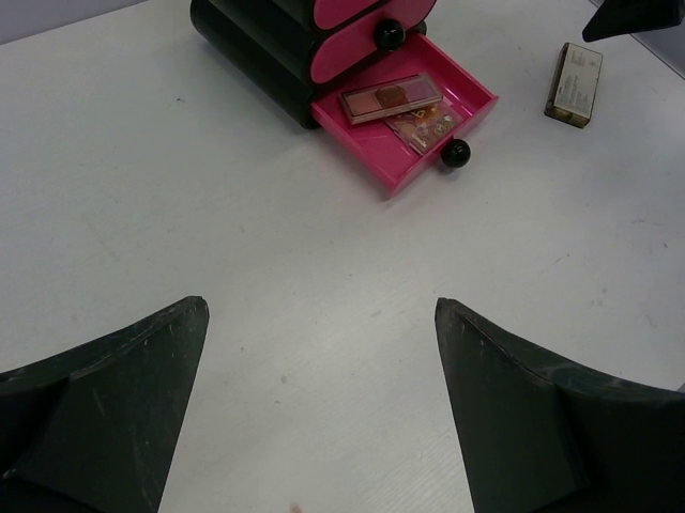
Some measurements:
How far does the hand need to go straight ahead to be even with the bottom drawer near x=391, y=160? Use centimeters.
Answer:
28.8 cm forward.
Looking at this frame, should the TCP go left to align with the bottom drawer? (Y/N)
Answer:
N
